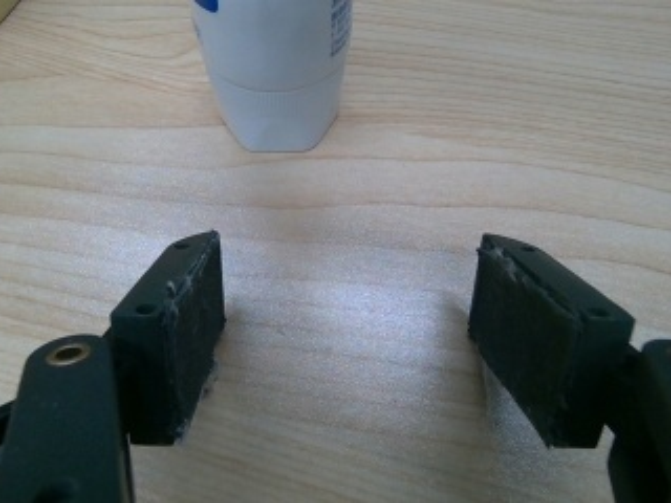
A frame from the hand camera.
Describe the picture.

Two open gripper fingers are held over a light wood-grain surface, with a white plastic container standing beyond them at the top of the view.

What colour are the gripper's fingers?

The gripper's fingers are black.

Which one is farther, camera-wise: the spot at (x=323, y=193) or the tube @ (x=275, y=63)?

spot at (x=323, y=193)

In terms of distance from the camera, does the spot at (x=439, y=212) exceed the spot at (x=292, y=428)? Yes or no?

yes

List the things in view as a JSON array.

["gripper fingers", "plastic container", "wood-grain surface"]

Please tell me the depth of the spot at (x=233, y=206) as seen from the camera. I need it in metres.

0.122

Let me check the distance from the spot at (x=233, y=206) to the tube @ (x=275, y=63). I need it in metres.

0.039

